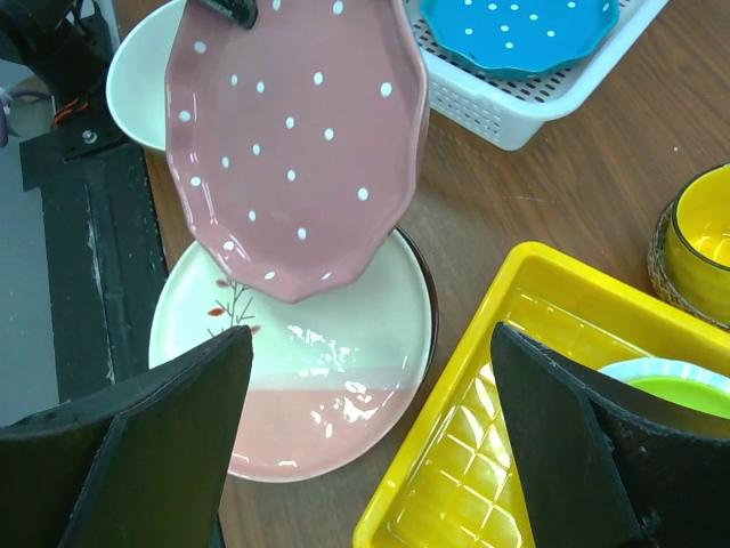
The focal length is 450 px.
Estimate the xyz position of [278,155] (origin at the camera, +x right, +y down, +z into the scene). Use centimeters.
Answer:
(-5.6, -7.3, 26.3)

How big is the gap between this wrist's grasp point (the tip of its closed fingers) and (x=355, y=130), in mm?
124

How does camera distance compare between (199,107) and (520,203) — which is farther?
(520,203)

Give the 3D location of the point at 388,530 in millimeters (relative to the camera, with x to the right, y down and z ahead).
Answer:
(10, 176, 315)

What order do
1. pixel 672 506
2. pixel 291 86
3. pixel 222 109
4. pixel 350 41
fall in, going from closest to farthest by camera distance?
pixel 672 506 → pixel 350 41 → pixel 291 86 → pixel 222 109

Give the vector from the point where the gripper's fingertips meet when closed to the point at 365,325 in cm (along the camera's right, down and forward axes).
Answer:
(-0.5, 1.3, 16.3)

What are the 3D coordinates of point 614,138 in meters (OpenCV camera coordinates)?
(0.226, -0.134, 0.419)

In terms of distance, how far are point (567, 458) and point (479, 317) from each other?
226 mm

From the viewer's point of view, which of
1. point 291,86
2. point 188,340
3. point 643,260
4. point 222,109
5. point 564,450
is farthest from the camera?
point 643,260

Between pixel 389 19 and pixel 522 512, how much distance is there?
32.5 cm

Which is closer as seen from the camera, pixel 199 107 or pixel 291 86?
pixel 291 86

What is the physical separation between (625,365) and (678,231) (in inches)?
3.83

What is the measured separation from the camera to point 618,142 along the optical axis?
41.7cm

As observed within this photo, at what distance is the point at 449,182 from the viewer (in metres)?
0.421

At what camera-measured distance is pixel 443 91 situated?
0.391 m

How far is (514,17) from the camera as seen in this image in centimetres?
46.0

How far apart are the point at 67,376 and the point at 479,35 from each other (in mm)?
506

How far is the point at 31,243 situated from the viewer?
0.438m

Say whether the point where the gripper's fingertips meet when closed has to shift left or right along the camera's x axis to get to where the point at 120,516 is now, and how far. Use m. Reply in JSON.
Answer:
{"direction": "left", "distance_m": 0.040}

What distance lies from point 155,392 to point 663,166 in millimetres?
458

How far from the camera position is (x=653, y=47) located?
0.450 m

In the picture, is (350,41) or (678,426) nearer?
(678,426)

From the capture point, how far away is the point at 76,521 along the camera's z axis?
0.213 feet

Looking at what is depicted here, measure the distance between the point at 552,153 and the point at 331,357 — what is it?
285 mm

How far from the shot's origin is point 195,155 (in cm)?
29.9

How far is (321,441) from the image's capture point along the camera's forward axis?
0.290 m

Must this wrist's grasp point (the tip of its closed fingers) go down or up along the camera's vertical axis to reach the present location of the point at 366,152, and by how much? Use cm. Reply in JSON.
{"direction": "up", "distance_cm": 8.3}
